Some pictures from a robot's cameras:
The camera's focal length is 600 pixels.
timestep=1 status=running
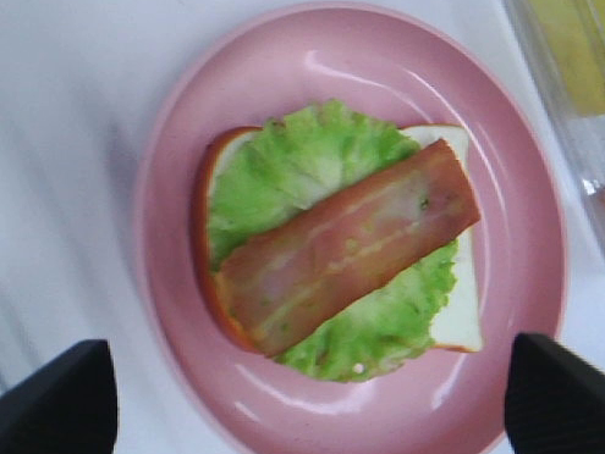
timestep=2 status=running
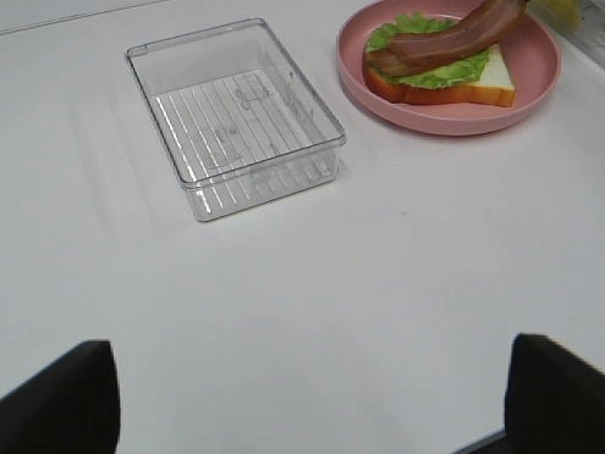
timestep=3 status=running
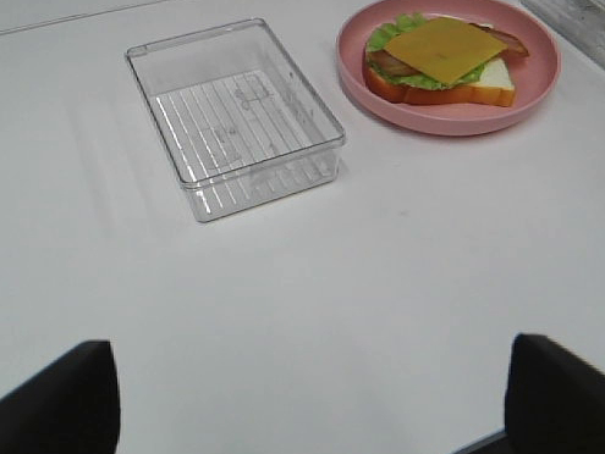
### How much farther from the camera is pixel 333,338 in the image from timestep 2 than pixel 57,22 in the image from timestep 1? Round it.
6 in

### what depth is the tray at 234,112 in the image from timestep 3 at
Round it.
22 in

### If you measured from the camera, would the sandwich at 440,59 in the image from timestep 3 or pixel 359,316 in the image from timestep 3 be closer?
Pixel 359,316 in the image from timestep 3

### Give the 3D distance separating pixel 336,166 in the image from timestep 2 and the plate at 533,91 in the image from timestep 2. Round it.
8 in

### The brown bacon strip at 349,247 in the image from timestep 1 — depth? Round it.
10 in

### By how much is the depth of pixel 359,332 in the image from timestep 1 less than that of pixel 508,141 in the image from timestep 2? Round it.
11 in

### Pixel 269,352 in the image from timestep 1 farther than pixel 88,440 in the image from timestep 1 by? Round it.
5 in

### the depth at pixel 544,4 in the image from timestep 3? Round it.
26 in

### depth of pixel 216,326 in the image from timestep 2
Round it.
16 in

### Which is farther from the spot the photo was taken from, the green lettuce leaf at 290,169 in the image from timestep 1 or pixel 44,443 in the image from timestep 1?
The green lettuce leaf at 290,169 in the image from timestep 1

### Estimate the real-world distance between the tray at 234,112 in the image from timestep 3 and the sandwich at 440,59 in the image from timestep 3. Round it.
8 in

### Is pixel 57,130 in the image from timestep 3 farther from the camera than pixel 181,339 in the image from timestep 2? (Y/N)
Y

